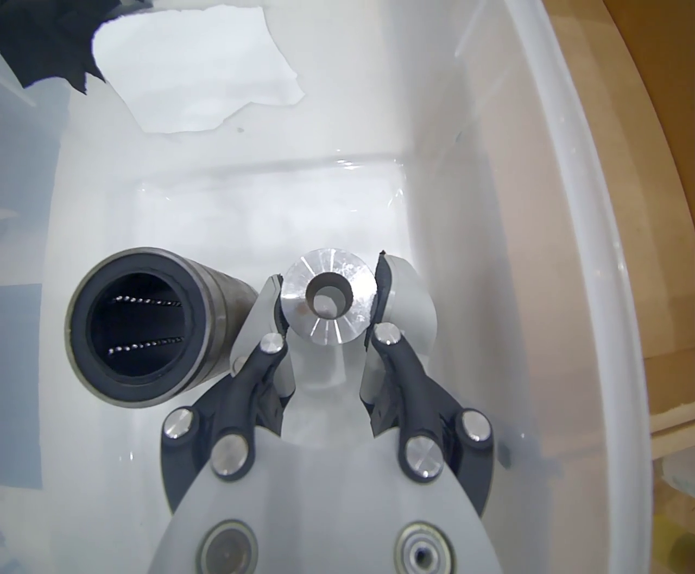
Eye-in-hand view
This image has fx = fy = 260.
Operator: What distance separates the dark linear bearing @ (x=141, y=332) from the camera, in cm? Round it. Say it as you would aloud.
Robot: ten centimetres
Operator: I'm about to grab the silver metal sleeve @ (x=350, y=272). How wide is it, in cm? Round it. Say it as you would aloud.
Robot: four centimetres
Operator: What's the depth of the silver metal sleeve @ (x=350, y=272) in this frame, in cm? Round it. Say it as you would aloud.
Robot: ten centimetres
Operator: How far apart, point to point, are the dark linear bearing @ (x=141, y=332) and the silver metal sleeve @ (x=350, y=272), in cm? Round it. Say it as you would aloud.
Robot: nine centimetres
